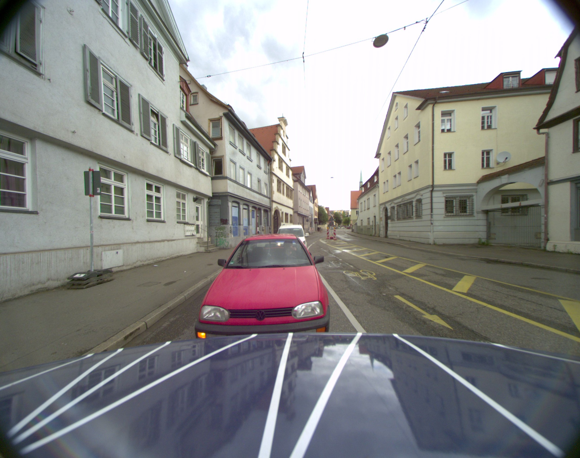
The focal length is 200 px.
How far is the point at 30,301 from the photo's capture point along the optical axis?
14.5ft

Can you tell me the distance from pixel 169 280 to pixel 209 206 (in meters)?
8.98

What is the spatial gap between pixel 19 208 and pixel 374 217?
104 ft

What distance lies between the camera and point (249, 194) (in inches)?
706

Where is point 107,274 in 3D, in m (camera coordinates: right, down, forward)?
(-5.63, 1.31, 6.24)

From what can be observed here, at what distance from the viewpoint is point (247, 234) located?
17802 millimetres

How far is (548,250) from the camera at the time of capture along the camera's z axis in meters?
10.4

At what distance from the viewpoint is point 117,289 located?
5374 millimetres

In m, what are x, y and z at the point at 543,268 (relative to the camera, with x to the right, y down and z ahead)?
(9.29, 1.37, 7.48)

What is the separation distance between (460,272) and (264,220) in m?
18.0

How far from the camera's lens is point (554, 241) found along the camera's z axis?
10269mm

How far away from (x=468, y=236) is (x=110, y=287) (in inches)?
809

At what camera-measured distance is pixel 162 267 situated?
8.31 m

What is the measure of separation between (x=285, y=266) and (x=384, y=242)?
18800 millimetres

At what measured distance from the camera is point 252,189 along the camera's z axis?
734 inches

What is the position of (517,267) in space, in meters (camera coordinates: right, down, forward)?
(9.08, 1.45, 8.16)

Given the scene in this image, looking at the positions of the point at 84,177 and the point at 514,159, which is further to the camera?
the point at 514,159

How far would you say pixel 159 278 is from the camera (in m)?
6.47

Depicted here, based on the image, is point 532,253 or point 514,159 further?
point 514,159

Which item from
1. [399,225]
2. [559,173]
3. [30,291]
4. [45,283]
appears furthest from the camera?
[399,225]

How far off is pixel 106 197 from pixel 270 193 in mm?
17875

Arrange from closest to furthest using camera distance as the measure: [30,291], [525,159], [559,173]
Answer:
[30,291] < [559,173] < [525,159]

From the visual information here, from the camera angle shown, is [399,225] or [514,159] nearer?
[514,159]
